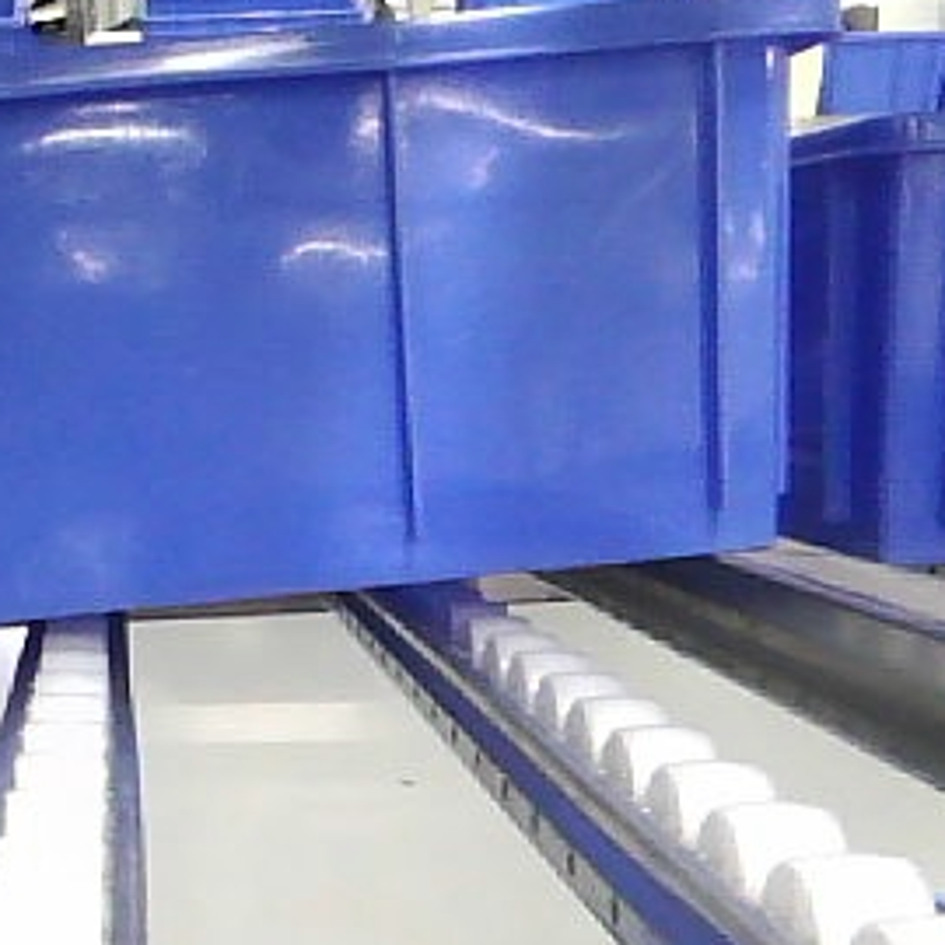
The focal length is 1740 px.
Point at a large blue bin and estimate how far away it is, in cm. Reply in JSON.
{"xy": [411, 302], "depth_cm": 53.7}
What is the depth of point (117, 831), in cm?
40.9
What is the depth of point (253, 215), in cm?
52.4
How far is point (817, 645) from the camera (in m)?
0.590
